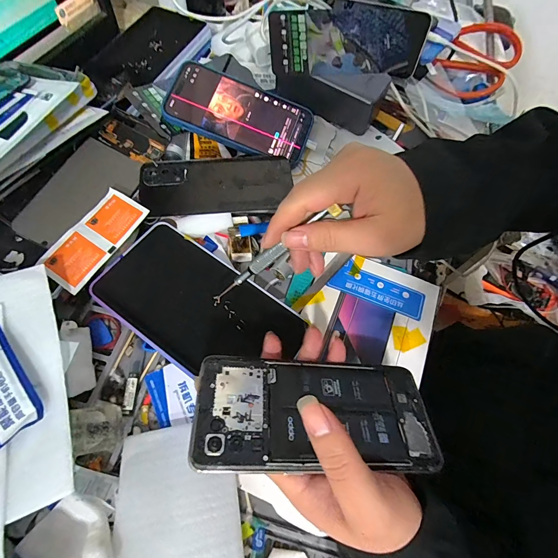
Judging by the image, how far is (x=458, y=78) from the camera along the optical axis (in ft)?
1.447

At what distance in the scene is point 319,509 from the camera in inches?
7.09

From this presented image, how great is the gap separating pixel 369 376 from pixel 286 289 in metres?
0.121

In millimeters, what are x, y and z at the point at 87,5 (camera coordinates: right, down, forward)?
(-225, -322, 367)

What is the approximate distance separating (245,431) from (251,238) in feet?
0.627

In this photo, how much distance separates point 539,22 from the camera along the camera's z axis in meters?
0.705

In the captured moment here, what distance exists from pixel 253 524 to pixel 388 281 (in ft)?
0.773

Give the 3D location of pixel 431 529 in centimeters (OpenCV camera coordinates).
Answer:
(8.9, 14.6, 18.2)

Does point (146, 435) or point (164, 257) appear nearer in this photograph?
point (146, 435)

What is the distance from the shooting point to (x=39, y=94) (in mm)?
270

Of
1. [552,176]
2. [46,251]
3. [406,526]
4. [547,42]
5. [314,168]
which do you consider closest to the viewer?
[406,526]

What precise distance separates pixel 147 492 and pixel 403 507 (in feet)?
0.557

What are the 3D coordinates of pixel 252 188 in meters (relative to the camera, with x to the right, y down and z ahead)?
(-0.028, -0.093, 0.322)

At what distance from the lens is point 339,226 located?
212 millimetres

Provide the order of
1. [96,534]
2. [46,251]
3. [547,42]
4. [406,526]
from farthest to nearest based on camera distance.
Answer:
[547,42] → [46,251] → [96,534] → [406,526]

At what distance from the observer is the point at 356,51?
13.97 inches

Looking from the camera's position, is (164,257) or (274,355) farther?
(164,257)

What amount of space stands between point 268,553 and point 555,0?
1.086 m

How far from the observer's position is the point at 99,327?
291 millimetres

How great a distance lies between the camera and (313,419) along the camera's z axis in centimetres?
17.2

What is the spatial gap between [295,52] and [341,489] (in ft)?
1.346

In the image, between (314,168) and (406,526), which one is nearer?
(406,526)

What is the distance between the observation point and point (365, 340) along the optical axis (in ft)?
0.944
